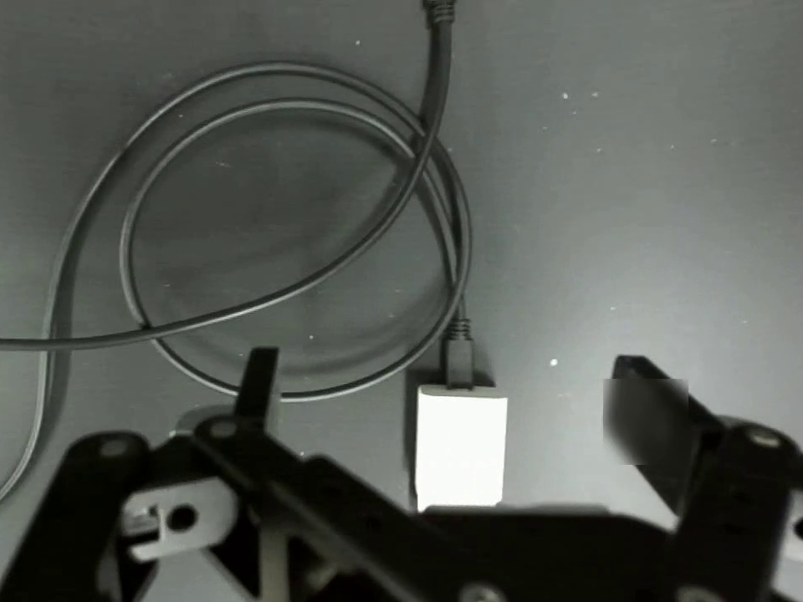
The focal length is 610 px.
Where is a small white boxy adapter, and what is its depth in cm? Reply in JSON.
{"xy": [461, 420], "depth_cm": 27.4}
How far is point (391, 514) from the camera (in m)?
0.087
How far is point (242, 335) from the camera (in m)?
0.298
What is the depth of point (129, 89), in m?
0.288
